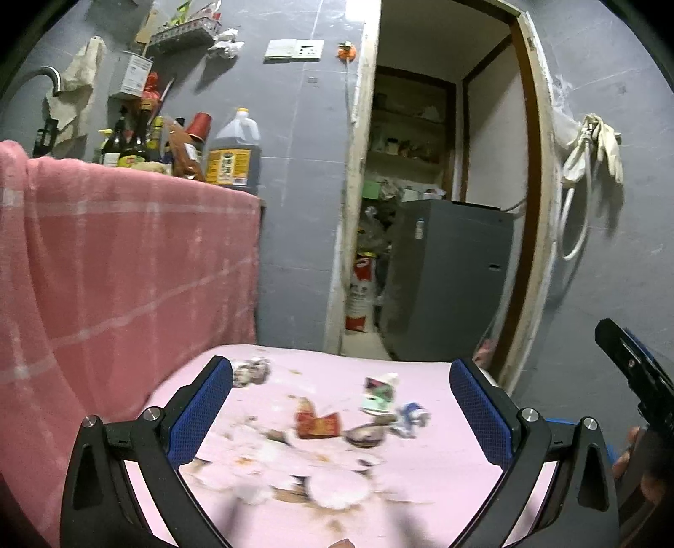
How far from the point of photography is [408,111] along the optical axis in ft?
5.588

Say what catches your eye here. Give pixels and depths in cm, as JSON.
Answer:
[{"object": "open doorway", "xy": [438, 189], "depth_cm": 181.3}, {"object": "large jug", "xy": [234, 153], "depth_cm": 53.9}, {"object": "blue-and-white wrapper", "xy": [410, 415], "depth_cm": 24.0}, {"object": "pink-covered table", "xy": [442, 421], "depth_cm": 25.0}, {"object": "green-and-white carton scrap", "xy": [379, 394], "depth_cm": 30.1}, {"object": "red wrapper", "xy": [316, 421], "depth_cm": 21.3}]

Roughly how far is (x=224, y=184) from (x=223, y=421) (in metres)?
0.537

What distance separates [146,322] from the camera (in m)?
0.225

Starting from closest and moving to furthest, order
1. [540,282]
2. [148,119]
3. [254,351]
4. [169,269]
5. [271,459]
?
[271,459], [169,269], [254,351], [148,119], [540,282]

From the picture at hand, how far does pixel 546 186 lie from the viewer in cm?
65.3

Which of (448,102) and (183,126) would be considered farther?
(448,102)

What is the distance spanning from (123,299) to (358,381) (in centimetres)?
30.1

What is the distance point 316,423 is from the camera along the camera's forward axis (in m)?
0.213

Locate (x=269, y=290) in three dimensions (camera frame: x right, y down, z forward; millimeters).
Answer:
(-191, 18, 708)

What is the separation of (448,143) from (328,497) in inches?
86.08

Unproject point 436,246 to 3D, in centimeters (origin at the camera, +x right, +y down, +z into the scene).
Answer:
(42.0, -16.0, 104.5)

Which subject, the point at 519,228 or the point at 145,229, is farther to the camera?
the point at 519,228

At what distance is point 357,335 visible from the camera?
1.624 m

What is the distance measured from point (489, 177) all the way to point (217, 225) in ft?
5.152

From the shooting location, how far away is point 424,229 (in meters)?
1.070

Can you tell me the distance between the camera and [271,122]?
23.49 inches

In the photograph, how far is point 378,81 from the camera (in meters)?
1.636
